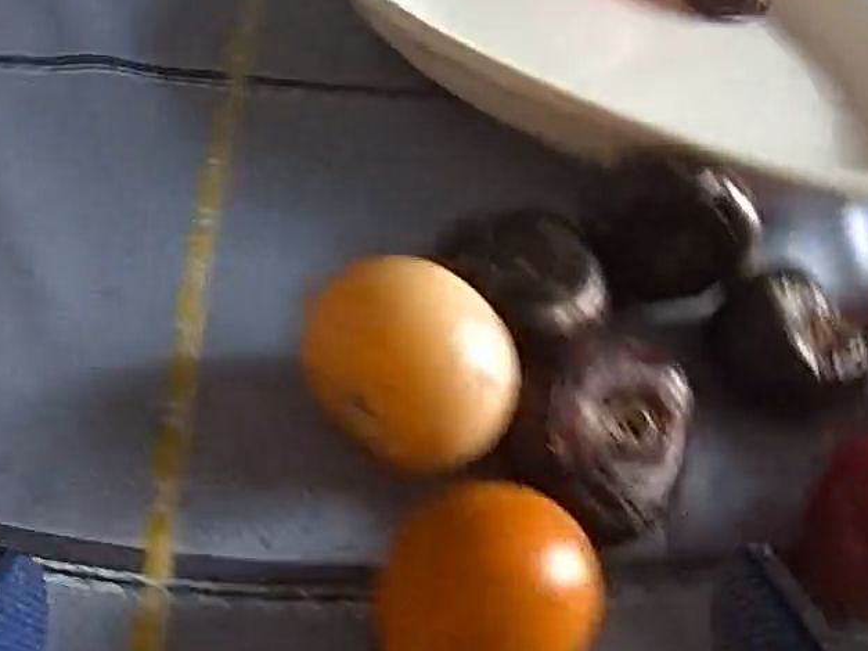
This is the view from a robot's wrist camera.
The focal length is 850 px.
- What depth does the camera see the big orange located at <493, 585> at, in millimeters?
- ~121 millimeters
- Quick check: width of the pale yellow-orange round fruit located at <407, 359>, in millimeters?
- ~42 millimeters
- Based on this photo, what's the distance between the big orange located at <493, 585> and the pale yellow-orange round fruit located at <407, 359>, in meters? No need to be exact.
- ~0.04 meters
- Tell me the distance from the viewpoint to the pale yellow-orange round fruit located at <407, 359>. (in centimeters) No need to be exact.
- ~15 centimeters
